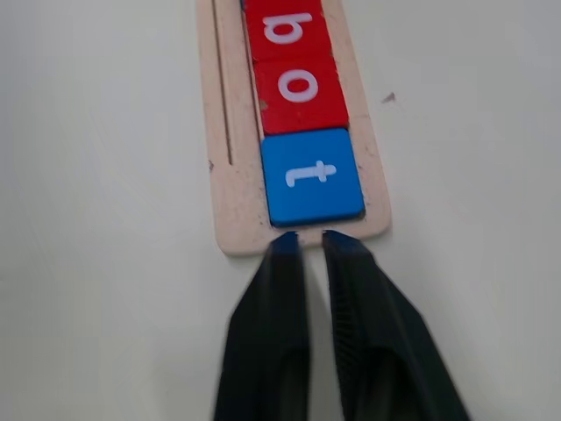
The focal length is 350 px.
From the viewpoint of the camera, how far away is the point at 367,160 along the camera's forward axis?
0.121 meters

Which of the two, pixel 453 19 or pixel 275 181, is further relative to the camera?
pixel 453 19

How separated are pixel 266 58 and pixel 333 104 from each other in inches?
1.16

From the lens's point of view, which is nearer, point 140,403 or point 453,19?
point 140,403

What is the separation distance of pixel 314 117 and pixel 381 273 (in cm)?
6.1

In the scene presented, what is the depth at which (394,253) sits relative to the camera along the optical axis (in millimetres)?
116

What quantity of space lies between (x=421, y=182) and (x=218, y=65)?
0.085 metres

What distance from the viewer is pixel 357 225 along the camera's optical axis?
0.115m

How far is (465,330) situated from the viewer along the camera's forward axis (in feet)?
0.361

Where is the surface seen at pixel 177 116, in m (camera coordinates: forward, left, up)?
(0.129, 0.037, 0.035)

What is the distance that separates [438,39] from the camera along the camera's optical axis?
5.44 inches

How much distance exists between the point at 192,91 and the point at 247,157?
37 millimetres

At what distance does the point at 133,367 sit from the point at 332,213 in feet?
0.260

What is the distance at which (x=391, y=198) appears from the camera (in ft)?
0.397

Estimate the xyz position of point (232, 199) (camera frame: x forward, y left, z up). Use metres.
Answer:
(0.115, 0.014, 0.004)

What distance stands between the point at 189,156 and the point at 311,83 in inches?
1.98

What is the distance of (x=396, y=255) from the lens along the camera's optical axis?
0.116 m

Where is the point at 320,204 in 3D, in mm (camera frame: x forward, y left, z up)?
(109, -14, 2)

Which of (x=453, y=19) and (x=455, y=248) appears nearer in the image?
(x=455, y=248)

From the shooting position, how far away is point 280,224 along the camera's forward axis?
10.9 cm

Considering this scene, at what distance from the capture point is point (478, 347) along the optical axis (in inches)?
4.28
